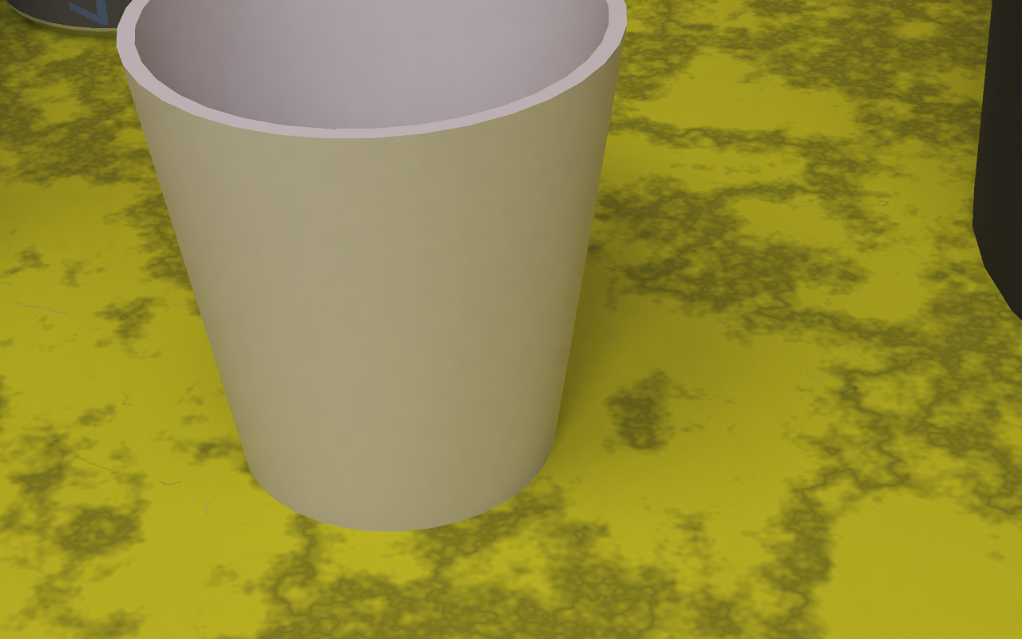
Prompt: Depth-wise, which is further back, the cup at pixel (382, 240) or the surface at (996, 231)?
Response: the surface at (996, 231)

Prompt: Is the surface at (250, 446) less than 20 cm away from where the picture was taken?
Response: no

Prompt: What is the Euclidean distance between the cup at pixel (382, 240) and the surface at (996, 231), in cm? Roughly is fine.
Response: 16 cm

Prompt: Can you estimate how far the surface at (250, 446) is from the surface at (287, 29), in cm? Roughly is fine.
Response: 8 cm

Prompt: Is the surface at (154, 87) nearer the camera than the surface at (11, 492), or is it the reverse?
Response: the surface at (154, 87)

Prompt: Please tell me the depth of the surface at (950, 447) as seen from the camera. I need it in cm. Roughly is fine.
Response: 37 cm

